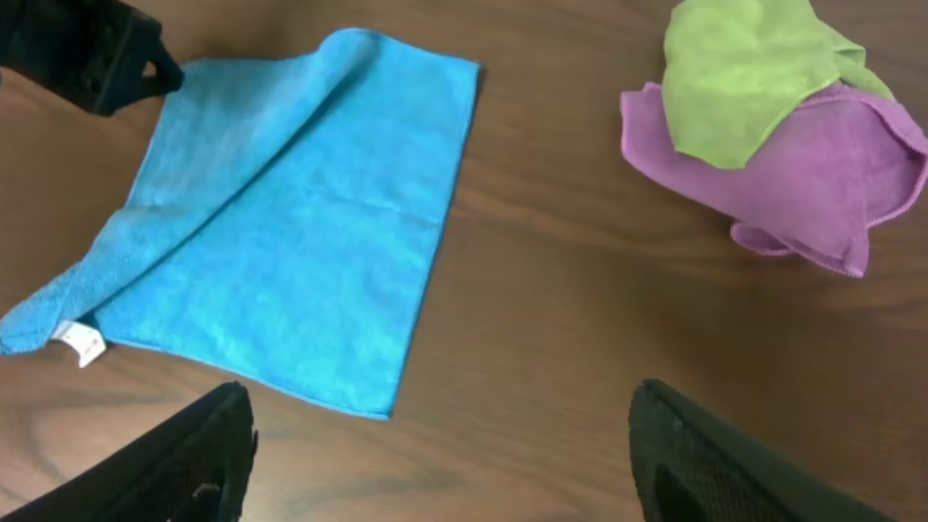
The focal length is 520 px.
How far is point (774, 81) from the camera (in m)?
0.402
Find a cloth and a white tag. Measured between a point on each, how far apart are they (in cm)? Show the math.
Cloth: pixel (326, 199), depth ~ 40.5 cm
White tag: pixel (81, 342), depth ~ 35.9 cm
Difference in the image plane ~ 19.1 cm
Depth difference = 40.5 - 35.9 = 4.6 cm
Total distance = sqrt(difference in the image plane**2 + depth difference**2) = sqrt(19.1**2 + 4.6**2) = 19.6 cm
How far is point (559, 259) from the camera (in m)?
0.390
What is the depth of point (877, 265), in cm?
39.0
